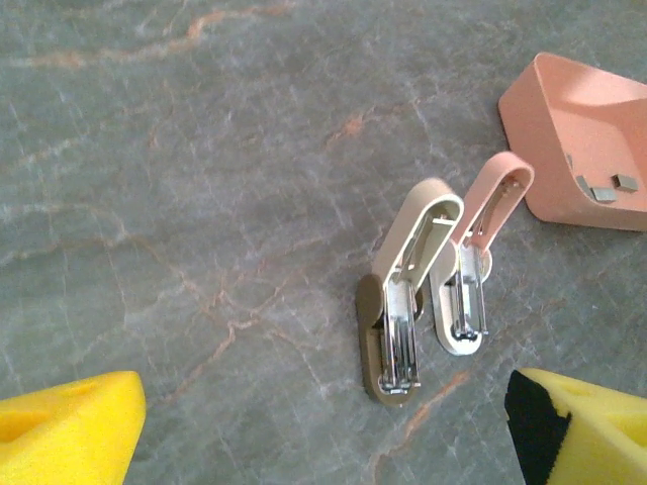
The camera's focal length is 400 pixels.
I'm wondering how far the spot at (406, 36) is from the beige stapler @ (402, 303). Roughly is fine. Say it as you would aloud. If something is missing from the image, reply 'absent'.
twenty-three centimetres
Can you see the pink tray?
yes
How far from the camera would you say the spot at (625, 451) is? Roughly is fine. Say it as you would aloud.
six centimetres
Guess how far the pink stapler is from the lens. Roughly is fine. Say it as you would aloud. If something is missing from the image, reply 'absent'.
twenty-three centimetres
